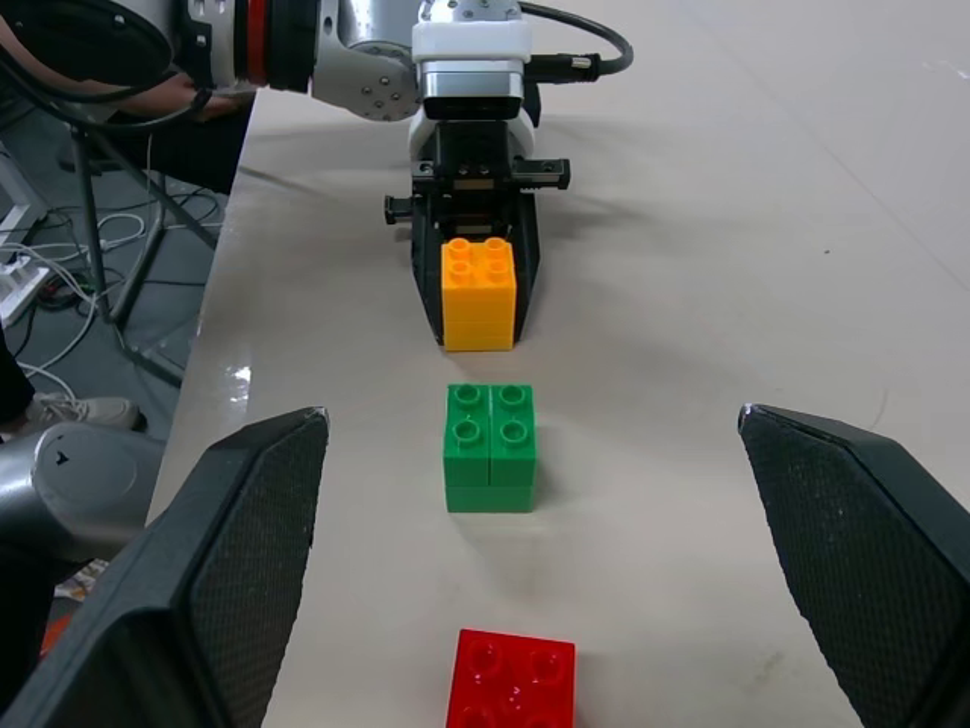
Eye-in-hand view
Query: In the camera image, is the red cube seen at (513, 681) up or down from the green cube seen at (466, 423)?
Result: down
Query: Is the green cube seen at (466, 423) too broad to fit between fingers with a 3.2 centimeters opening? True or false?
Result: false
